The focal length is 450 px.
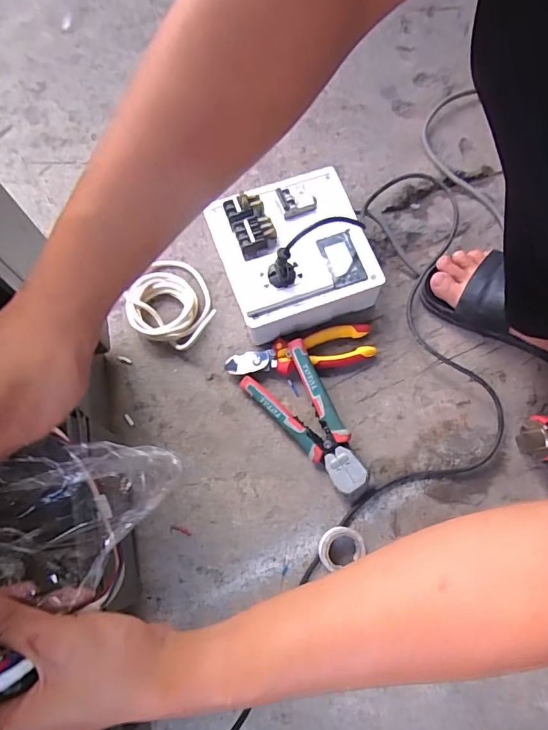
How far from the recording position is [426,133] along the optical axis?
75.8cm

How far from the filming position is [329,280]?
23.38 inches

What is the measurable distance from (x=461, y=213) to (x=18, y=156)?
0.694 m

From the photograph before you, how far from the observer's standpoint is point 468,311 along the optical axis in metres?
0.612

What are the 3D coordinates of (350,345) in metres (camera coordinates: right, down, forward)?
(0.110, -0.024, 0.637)

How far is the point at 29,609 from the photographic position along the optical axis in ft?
0.851

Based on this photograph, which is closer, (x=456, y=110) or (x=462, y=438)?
(x=462, y=438)

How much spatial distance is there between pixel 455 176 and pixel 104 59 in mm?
616

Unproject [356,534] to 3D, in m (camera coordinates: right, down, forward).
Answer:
(0.103, 0.212, 0.536)

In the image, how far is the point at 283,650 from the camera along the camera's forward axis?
0.851ft

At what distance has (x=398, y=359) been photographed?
62.7 cm

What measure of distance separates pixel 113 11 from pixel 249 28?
2.609ft

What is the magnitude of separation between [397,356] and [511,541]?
39.2cm

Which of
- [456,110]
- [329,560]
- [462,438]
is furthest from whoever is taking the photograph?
[456,110]

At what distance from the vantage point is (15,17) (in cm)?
88.8

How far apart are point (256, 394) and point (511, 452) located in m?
0.348

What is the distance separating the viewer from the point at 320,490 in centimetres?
57.1

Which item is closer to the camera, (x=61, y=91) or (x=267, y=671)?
(x=267, y=671)

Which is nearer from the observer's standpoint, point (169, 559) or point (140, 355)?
point (169, 559)

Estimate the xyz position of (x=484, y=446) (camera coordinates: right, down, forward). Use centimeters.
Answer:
(28.1, 11.0, 57.4)

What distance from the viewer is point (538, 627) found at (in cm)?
22.4

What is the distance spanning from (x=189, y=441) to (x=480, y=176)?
1.965 feet

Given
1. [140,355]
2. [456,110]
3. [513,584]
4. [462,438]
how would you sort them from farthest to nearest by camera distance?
[456,110] → [140,355] → [462,438] → [513,584]
